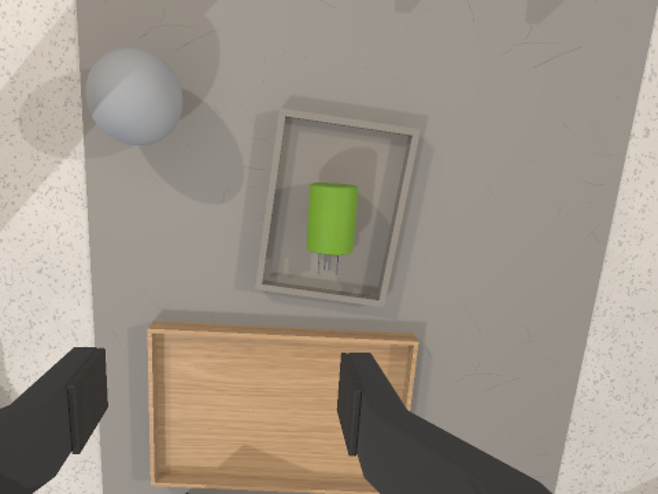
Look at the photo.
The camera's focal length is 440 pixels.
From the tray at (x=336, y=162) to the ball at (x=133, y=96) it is 136 millimetres.
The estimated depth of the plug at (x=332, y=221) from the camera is 280 millimetres.
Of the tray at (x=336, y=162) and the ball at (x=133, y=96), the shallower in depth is the ball.
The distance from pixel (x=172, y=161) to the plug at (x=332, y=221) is 121 millimetres.
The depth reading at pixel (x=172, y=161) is 298 millimetres.
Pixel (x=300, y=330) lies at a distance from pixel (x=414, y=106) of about 178 millimetres.
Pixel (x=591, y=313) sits 353 millimetres from the camera.
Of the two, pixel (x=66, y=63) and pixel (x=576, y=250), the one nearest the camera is pixel (x=66, y=63).
